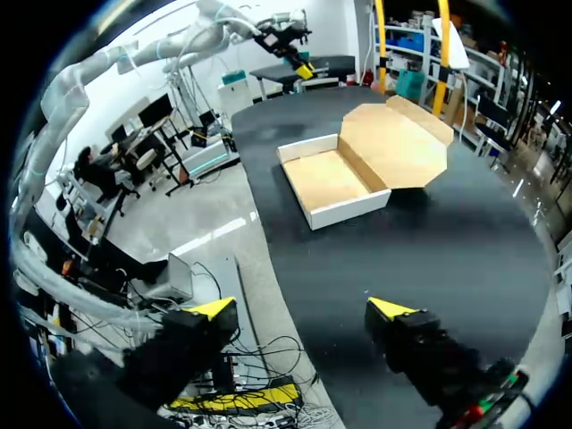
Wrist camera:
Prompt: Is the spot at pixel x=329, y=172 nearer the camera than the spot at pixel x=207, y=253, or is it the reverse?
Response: The spot at pixel x=329, y=172, I think.

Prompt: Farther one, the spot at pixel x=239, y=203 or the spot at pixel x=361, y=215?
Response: The farther one is the spot at pixel x=239, y=203.

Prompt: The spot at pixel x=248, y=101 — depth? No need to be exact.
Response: About 8 feet.

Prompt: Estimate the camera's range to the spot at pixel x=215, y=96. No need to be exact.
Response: Roughly 7 feet from the viewpoint.

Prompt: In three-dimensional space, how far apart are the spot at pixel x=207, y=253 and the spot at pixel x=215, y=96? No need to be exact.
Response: Estimated: 8 feet.

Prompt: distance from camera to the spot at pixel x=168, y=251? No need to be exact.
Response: Estimated at 4 feet.

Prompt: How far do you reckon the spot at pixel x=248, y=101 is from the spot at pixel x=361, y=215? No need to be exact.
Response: About 10 feet, straight-line.

